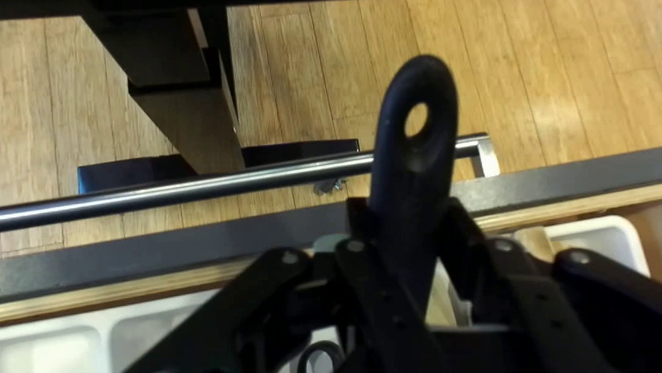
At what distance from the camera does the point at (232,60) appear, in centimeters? 116.9 cm.
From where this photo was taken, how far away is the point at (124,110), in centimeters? 110.3 cm.
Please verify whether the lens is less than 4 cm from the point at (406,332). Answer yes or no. No.
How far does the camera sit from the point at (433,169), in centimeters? 14.1 cm.
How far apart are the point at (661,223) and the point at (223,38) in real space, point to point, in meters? 0.972 m.
